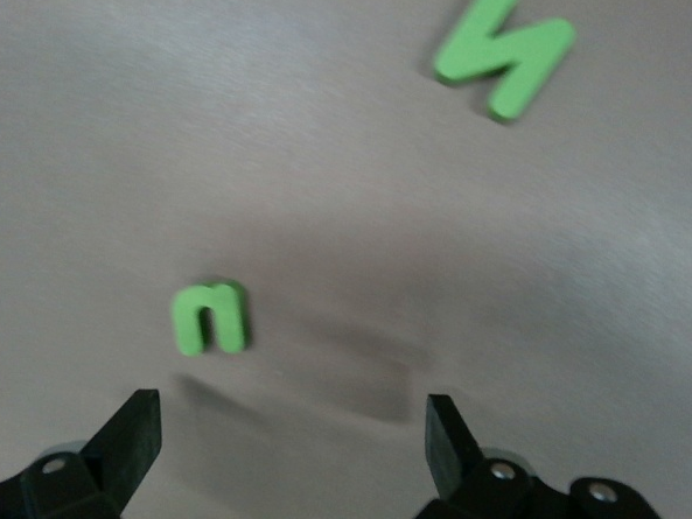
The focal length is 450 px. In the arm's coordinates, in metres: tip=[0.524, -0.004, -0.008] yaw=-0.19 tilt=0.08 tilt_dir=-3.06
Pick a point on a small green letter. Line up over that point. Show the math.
Small green letter: pixel (223, 297)
Where the gripper would land: (293, 415)
Error right in the picture ≈ -0.020 m
Error up in the picture ≈ 0.046 m
Picture right, in the arm's axes = (cos(yaw), sin(yaw)) = (cos(-0.19), sin(-0.19)) = (0.982, -0.189)
Picture up, in the arm's axes = (-sin(yaw), cos(yaw)) = (0.189, 0.982)
Move = error right × picture right + error up × picture up = -0.020 × (0.982, -0.189) + 0.046 × (0.189, 0.982) = (-0.011, 0.049) m
New position = tip + move = (0.524, -0.004) + (-0.011, 0.049) = (0.513, 0.045) m
Distance to move = √((-0.011)² + 0.049²) = 0.050 m
Already lined up (within 0.02 m)? 0.050 ≥ 0.02, so no
